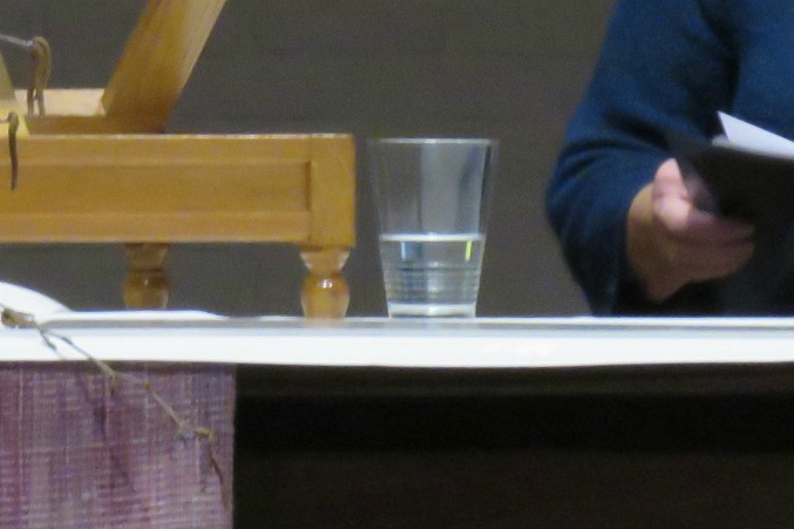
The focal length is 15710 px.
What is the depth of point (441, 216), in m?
9.84
